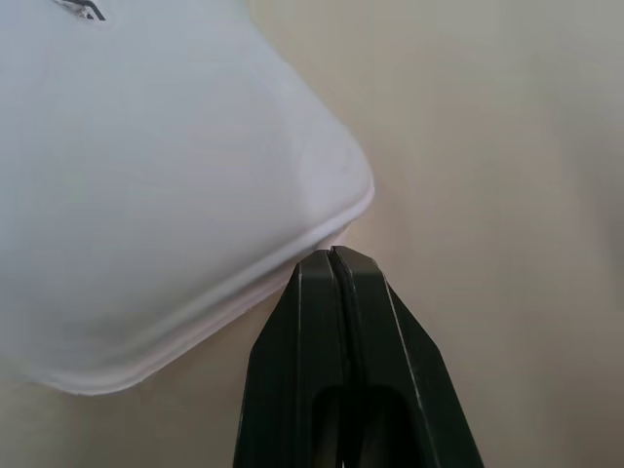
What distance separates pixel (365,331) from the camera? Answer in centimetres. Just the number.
6.1

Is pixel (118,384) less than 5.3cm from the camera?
no

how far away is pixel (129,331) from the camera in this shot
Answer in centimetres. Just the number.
7.1

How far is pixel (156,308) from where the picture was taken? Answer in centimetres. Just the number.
7.3

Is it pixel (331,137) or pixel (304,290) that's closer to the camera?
pixel (304,290)

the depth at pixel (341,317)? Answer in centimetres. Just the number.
6.4

